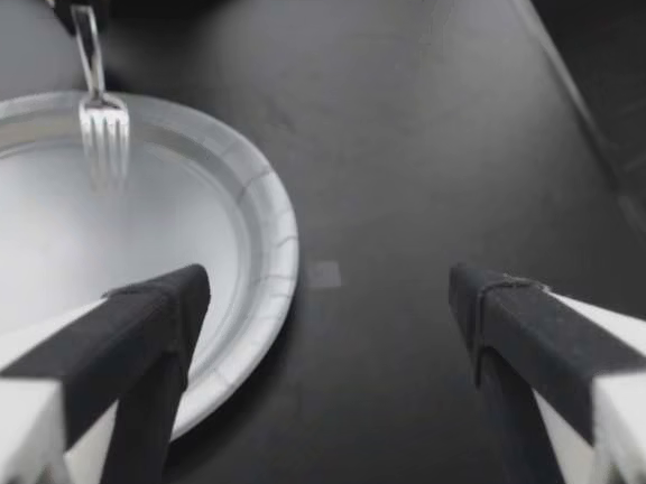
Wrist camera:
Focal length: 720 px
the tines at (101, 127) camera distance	17 in
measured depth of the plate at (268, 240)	16 in
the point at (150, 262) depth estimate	15 in
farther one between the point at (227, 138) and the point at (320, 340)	the point at (227, 138)
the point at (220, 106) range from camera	19 in
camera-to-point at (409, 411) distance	14 in
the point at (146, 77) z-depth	19 in
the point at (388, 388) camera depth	14 in
